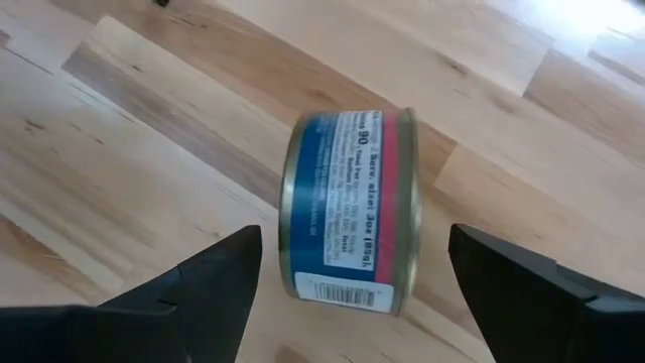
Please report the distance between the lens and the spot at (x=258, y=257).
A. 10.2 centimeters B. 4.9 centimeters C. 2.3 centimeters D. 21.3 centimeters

A

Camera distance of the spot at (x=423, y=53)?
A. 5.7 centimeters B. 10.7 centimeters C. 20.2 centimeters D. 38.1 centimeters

C

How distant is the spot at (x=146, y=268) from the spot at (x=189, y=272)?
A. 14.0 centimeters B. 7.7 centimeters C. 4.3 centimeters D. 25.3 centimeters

A

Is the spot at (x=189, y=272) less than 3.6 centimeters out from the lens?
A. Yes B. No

B

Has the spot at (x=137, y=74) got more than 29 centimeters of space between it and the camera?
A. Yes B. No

B

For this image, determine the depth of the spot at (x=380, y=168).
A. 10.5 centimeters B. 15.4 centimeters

A

